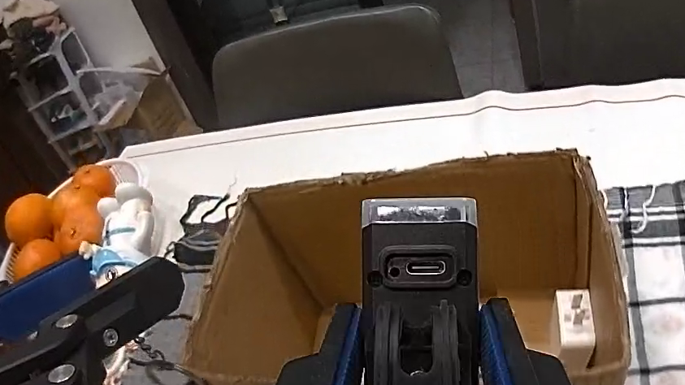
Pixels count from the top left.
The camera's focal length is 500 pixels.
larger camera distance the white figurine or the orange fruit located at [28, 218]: The orange fruit.
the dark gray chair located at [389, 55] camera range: 642 mm.
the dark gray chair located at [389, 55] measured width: 134 mm.
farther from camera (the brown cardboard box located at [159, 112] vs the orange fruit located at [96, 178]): The brown cardboard box.
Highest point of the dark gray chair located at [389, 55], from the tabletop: 110 mm.
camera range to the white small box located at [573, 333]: 299 mm.
